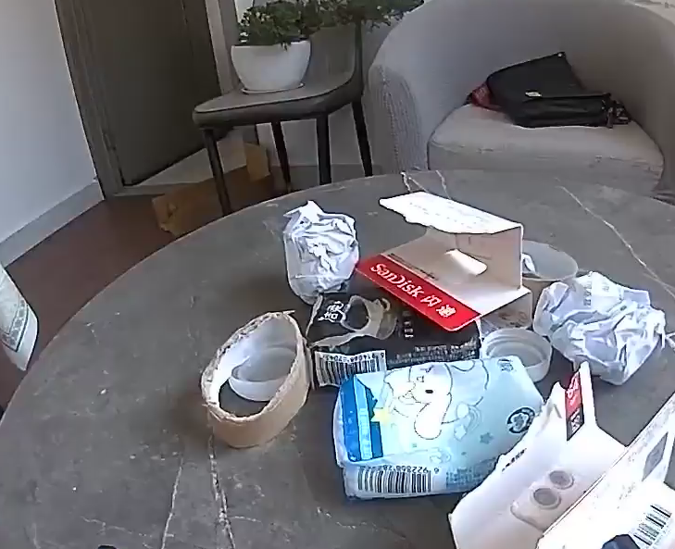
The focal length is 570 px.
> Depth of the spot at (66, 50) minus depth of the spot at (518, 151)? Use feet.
~3.5 ft
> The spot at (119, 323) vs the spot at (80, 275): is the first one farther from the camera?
No
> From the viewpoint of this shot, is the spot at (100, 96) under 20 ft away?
Yes
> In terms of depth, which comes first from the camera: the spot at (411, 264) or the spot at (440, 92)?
The spot at (411, 264)
